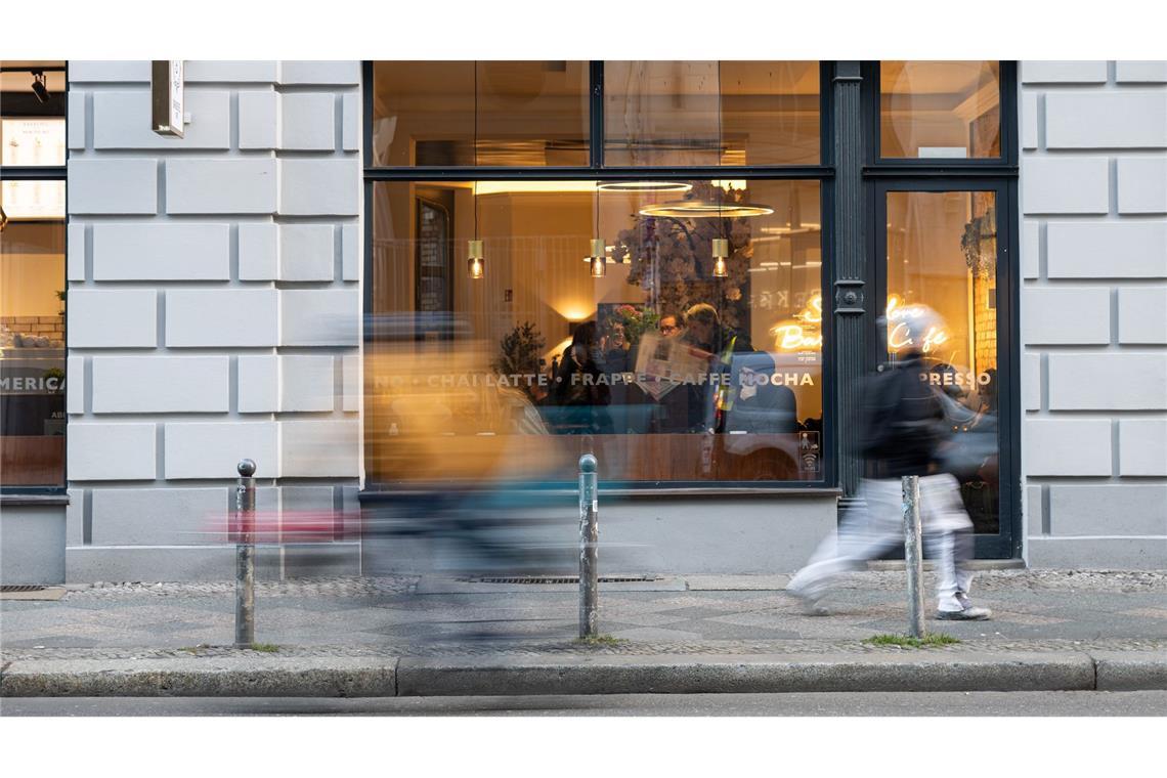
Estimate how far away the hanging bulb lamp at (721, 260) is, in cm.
1155.5
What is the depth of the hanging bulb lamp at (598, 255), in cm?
1150.0
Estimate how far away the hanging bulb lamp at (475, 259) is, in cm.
1143.0
